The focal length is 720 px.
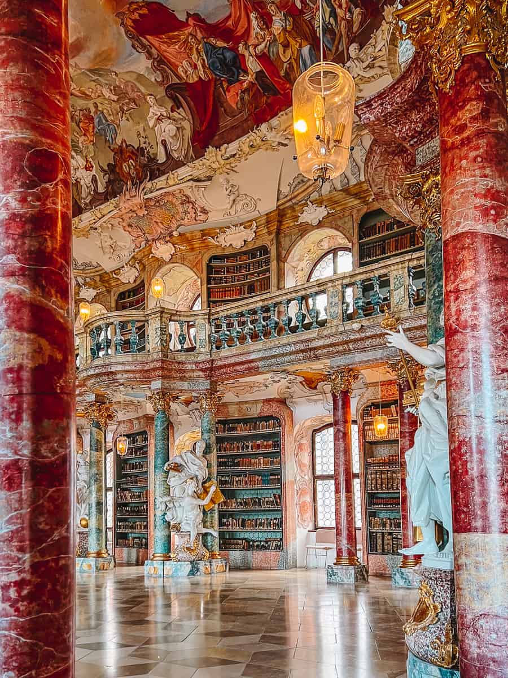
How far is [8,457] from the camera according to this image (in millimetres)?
3834

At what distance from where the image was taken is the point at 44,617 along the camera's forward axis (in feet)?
12.4

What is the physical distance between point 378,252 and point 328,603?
815 cm

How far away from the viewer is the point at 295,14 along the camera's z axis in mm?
14305

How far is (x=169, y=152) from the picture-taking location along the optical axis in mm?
18078

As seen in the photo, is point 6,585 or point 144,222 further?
point 144,222

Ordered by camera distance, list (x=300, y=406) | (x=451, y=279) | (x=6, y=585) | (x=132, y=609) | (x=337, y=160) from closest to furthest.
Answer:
(x=6, y=585) < (x=451, y=279) < (x=337, y=160) < (x=132, y=609) < (x=300, y=406)

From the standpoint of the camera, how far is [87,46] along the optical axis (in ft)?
52.2

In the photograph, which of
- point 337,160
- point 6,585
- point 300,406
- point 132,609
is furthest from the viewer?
point 300,406

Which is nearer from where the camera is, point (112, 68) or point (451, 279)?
point (451, 279)

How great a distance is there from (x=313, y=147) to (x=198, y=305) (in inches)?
559

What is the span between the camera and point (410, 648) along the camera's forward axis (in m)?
5.73

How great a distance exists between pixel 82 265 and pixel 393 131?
54.9 feet

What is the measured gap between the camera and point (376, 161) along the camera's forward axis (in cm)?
751

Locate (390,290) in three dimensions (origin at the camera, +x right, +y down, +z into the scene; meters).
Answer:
(2.52, -0.89, 13.20)

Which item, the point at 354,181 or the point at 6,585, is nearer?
the point at 6,585

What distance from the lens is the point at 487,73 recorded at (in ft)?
16.7

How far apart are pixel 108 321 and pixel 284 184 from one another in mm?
5479

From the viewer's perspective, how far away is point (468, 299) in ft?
15.7

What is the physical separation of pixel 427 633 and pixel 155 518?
11.9 metres

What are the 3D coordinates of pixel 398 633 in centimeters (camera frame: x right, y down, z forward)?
(170, 346, 844)

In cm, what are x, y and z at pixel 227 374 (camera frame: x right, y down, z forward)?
(-61, 83, 1658)

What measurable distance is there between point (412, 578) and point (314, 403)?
6.15 meters
